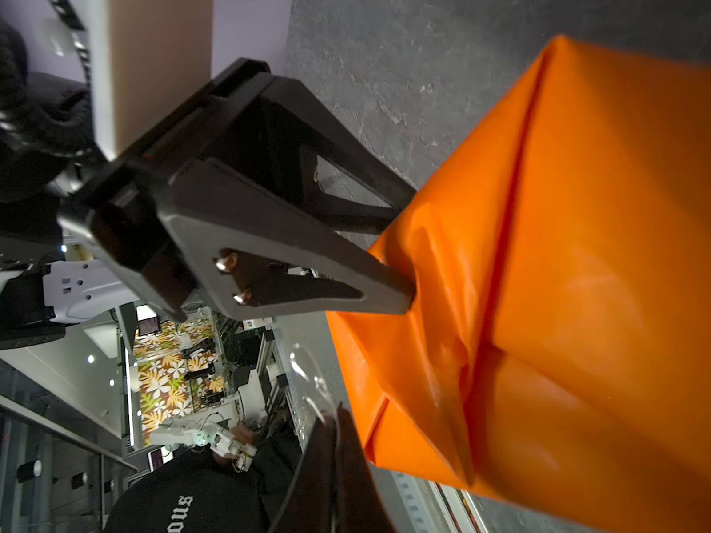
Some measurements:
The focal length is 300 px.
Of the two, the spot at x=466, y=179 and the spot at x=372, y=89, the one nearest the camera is the spot at x=466, y=179.
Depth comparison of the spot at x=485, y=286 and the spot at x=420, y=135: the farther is the spot at x=420, y=135.
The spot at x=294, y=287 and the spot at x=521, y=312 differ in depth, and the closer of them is the spot at x=521, y=312.
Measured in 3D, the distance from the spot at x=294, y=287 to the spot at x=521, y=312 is 76 mm.
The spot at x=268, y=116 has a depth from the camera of 116 mm.
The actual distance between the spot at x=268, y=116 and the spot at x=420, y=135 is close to 176 mm.
